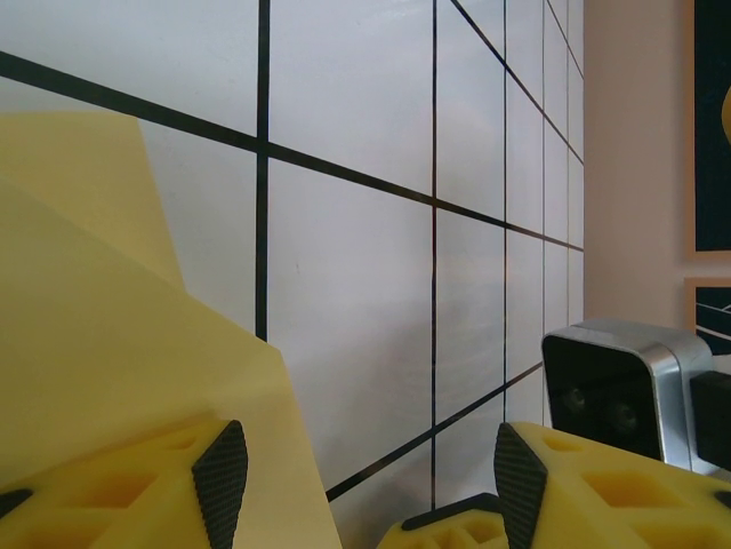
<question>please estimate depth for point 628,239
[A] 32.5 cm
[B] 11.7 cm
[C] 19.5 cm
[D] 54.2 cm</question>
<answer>D</answer>
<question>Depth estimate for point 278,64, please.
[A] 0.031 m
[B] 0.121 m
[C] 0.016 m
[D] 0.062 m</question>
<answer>B</answer>
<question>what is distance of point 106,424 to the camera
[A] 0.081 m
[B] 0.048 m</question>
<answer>A</answer>
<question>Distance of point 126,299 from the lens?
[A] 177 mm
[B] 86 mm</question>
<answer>B</answer>
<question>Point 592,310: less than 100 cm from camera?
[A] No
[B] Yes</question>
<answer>B</answer>
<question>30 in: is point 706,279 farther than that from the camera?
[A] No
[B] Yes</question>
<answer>A</answer>
